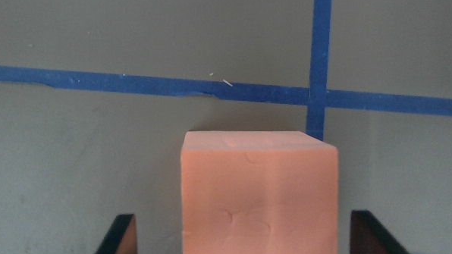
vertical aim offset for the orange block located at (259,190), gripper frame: up: 24mm
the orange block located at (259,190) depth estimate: 133mm
